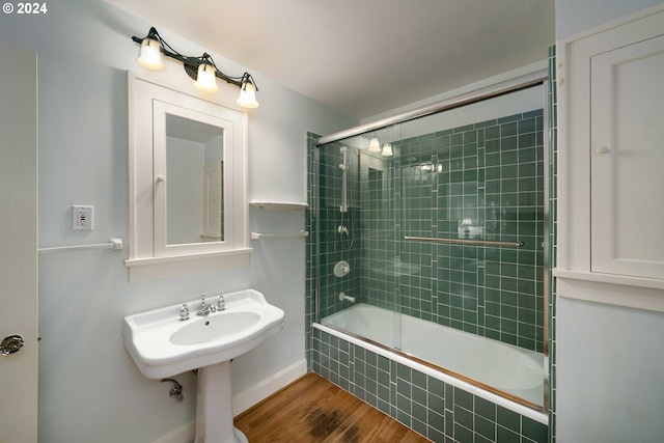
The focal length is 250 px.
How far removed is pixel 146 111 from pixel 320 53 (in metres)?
1.06

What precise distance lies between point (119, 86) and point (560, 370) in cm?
240

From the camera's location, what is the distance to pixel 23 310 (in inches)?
38.2

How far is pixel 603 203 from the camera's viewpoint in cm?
96

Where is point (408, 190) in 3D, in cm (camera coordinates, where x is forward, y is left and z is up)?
(232, -70, 29)

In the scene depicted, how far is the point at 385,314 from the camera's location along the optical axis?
7.62 ft

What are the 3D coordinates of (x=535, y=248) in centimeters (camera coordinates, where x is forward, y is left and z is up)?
(179, -145, -19)

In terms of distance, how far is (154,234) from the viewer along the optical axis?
1348mm

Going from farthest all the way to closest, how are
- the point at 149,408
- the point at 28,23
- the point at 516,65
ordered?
the point at 516,65
the point at 149,408
the point at 28,23

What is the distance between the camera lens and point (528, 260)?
1.84 meters

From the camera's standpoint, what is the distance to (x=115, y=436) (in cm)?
124

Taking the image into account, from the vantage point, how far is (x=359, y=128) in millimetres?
1918

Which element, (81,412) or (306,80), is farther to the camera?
(306,80)

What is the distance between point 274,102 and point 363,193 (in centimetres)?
109

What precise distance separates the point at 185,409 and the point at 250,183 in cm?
144

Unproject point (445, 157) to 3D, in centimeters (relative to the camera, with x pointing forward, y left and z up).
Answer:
(222, -100, 57)

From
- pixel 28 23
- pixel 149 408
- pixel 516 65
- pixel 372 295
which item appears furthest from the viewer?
pixel 372 295

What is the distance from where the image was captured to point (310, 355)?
216 centimetres

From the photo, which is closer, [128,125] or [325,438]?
[128,125]

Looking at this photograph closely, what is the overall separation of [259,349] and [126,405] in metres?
0.76

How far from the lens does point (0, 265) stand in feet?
3.04

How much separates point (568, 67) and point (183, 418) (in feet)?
8.47

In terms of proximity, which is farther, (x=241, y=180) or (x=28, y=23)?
(x=241, y=180)
